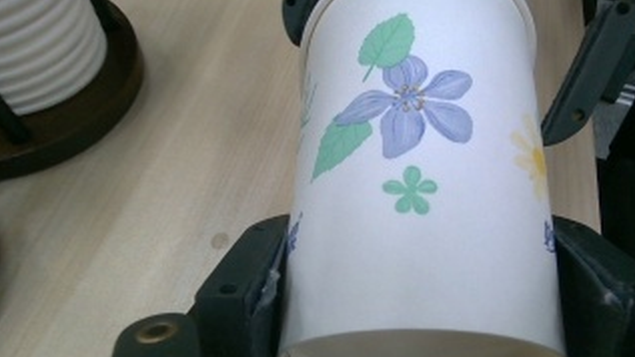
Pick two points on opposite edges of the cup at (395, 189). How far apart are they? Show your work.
True size ≈ 4.5 cm
Edges: (295, 189), (545, 189)
Apparent size = 545 - 295 = 250 px
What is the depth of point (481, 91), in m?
0.075
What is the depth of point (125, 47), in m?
0.183
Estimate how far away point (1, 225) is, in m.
0.150
